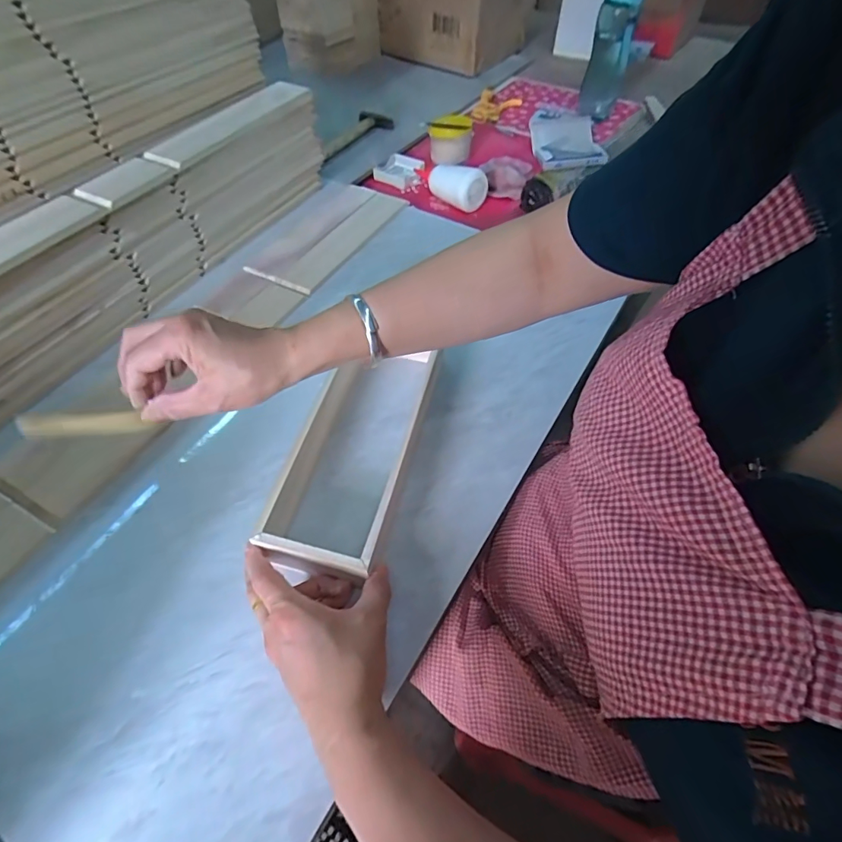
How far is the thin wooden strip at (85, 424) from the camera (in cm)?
34.3
